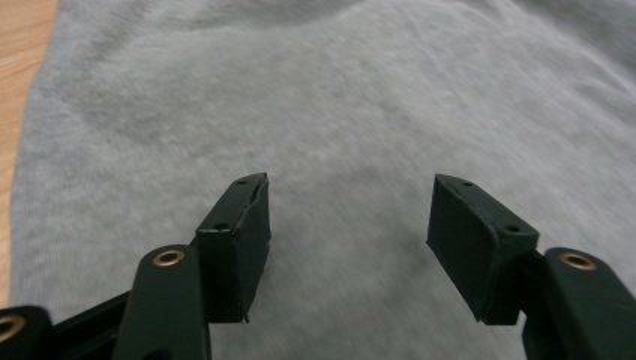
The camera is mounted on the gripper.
I want the depth gap: how far behind the spot at pixel x=395, y=296 is the spot at pixel x=324, y=83, in m? Round it. Leave out the unit.
0.04
the depth at the spot at pixel x=114, y=155, in m? Round it. Leave out the unit.
0.13
Camera-to-spot at pixel x=332, y=141 range, in m? Round it. Leave out the unit.
0.14
Between the spot at pixel x=240, y=302 and the spot at pixel x=102, y=203, how much farther out is the latter, in m? Round it. Leave out the unit.
0.05
i need the depth for the spot at pixel x=597, y=186
In m, please. Round it. Leave out the unit.
0.13
